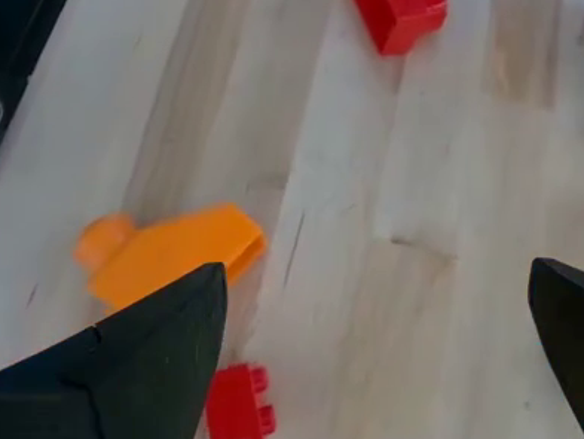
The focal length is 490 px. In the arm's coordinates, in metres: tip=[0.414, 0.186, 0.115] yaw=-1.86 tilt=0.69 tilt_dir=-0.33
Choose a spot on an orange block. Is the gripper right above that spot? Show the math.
Orange block: at (135, 259)
Going straight down, the gripper lands at: (358, 333)
Error right in the picture ≈ -0.092 m
Error up in the picture ≈ 0.025 m
Picture right, in the arm's axes = (cos(yaw), sin(yaw)) = (cos(-1.86), sin(-1.86)) = (-0.285, -0.958)
Picture up, in the arm's axes = (-sin(yaw), cos(yaw)) = (0.958, -0.285)
Move = error right × picture right + error up × picture up = -0.092 × (-0.285, -0.958) + 0.025 × (0.958, -0.285) = (0.050, 0.081) m
Goal = tip + move = (0.414, 0.186) + (0.050, 0.081) = (0.464, 0.267) m
Distance to move = √(0.050² + 0.081²) = 0.095 m
Lined up (within 0.02 m)? 0.095 ≥ 0.02, so no
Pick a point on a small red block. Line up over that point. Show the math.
Small red block: at (400, 2)
Going straight down, the gripper lands at: (358, 333)
Error right in the picture ≈ 0.020 m
Error up in the picture ≈ 0.159 m
Picture right, in the arm's axes = (cos(yaw), sin(yaw)) = (cos(-1.86), sin(-1.86)) = (-0.285, -0.958)
Picture up, in the arm's axes = (-sin(yaw), cos(yaw)) = (0.958, -0.285)
Move = error right × picture right + error up × picture up = 0.020 × (-0.285, -0.958) + 0.159 × (0.958, -0.285) = (0.147, -0.064) m
Goal = tip + move = (0.414, 0.186) + (0.147, -0.064) = (0.561, 0.122) m
Distance to move = √(0.147² + (-0.064)²) = 0.160 m
Lined up before moving (within 0.02 m)? 0.160 ≥ 0.02, so no
